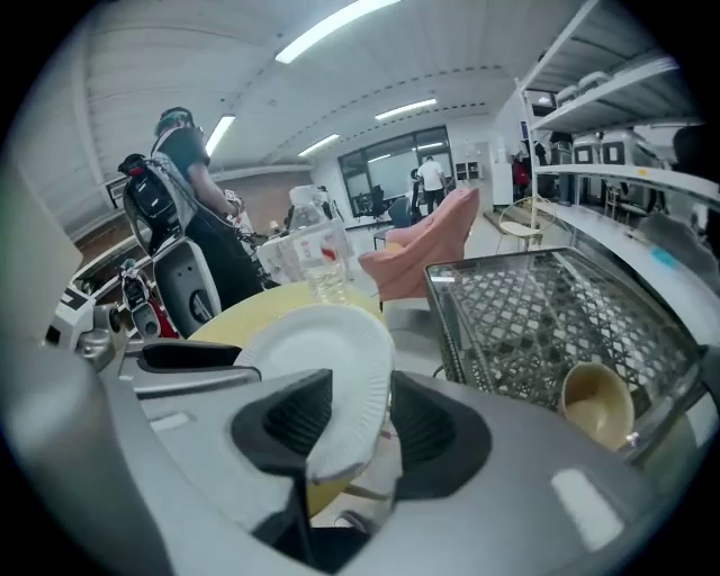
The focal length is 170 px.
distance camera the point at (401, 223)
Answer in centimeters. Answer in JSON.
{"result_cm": 221.9}

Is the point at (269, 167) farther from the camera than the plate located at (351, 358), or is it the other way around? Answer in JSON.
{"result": "point at (269, 167)"}

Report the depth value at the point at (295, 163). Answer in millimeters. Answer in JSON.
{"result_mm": 4906}

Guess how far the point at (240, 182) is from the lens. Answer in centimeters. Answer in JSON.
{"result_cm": 363.3}

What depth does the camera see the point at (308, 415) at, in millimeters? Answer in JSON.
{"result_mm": 78}

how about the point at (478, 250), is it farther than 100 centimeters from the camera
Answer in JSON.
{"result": true}

